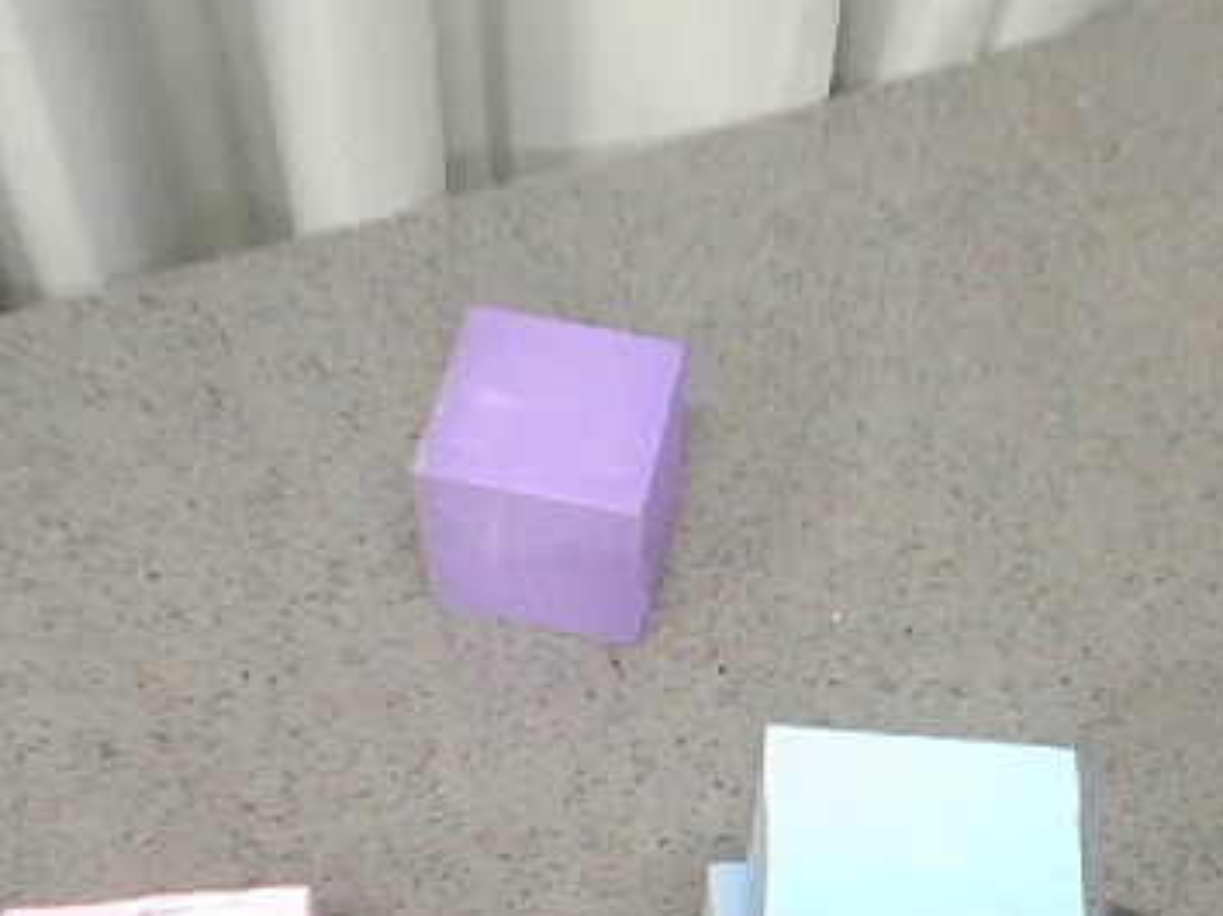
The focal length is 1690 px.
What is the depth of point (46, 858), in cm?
42.3
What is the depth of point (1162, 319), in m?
0.556
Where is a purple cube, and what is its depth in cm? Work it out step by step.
Position in the image: (551, 464)
Edges: (522, 620), (576, 325)
Size in pixels = sqrt((576 - 522)^2 + (620 - 325)^2) = 300 px
Actual size ≈ 8.1 cm
Depth = focal length * actual size / size in pixels = 1690 * 8.1 / 300 = 45.6 cm
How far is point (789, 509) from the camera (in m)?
0.501
